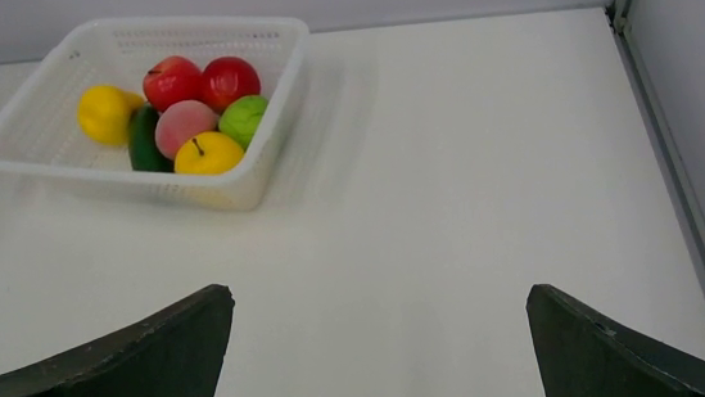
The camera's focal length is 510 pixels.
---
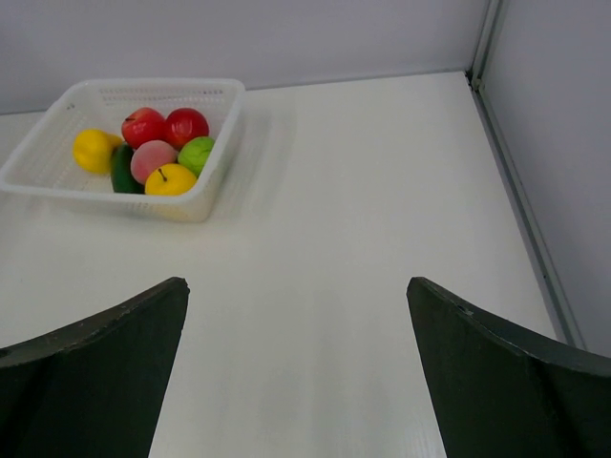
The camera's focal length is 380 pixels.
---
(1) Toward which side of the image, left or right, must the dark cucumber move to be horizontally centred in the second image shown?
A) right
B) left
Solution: A
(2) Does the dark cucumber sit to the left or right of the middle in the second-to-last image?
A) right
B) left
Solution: B
